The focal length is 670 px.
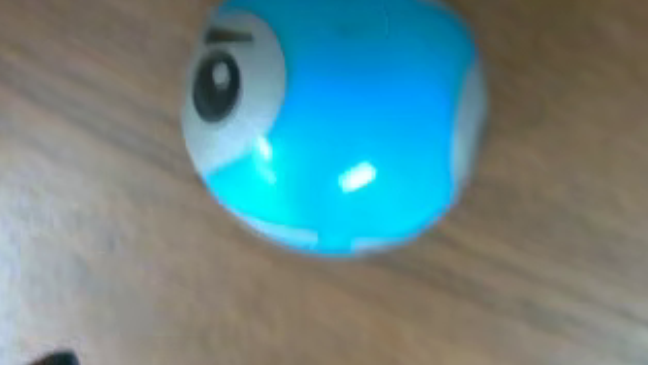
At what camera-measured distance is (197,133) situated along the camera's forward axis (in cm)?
12.6

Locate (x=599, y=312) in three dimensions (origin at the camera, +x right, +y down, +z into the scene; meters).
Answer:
(0.075, 0.035, 0.175)

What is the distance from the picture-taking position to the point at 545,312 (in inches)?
7.03

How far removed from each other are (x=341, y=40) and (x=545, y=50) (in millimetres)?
68

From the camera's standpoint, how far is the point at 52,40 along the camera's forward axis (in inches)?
7.47

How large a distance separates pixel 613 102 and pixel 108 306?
0.156 metres

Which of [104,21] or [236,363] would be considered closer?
[104,21]

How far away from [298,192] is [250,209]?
11 mm

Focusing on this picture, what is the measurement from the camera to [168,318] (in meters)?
0.208

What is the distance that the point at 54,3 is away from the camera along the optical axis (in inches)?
7.33

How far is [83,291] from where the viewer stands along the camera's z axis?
21.2 cm

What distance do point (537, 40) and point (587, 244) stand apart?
0.182ft

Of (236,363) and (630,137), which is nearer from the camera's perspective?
(630,137)

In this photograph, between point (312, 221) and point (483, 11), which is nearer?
point (312, 221)

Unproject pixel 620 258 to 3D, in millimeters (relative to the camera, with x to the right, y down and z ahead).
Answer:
(78, 20, 169)

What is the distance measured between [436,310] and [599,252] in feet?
0.155

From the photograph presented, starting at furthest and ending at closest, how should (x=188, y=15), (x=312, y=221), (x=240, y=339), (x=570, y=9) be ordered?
(x=240, y=339) → (x=188, y=15) → (x=570, y=9) → (x=312, y=221)

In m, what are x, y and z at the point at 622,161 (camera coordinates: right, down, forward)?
(0.076, -0.005, 0.161)

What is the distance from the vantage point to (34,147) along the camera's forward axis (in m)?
0.201

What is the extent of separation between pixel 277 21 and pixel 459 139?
4.0 cm

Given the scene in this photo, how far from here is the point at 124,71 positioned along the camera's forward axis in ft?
0.614

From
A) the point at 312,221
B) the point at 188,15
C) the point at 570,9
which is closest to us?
the point at 312,221

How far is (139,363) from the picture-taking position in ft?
0.707
